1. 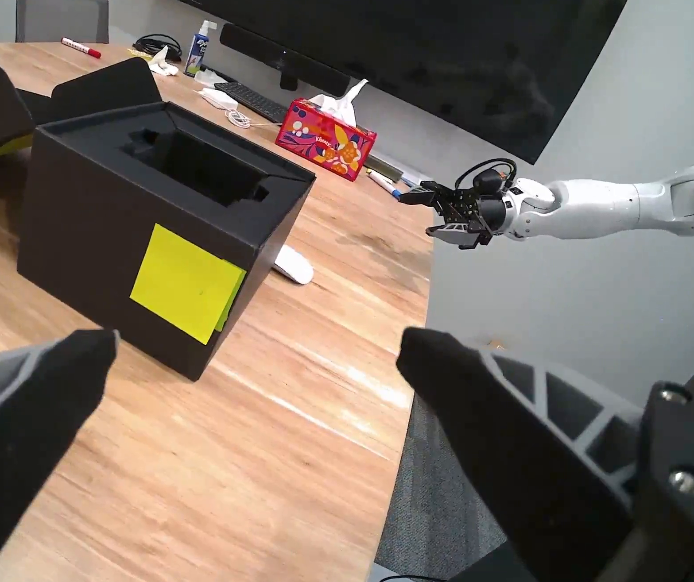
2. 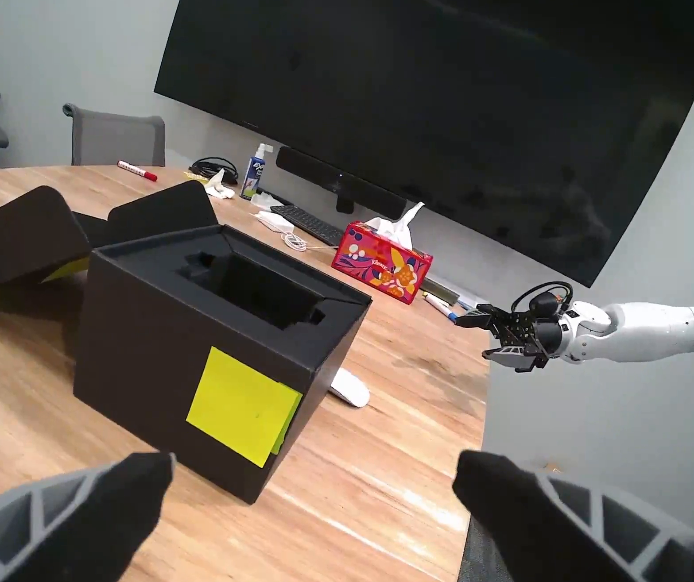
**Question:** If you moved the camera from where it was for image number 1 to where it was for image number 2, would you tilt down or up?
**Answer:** up

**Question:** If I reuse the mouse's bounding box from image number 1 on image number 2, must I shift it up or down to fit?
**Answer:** down

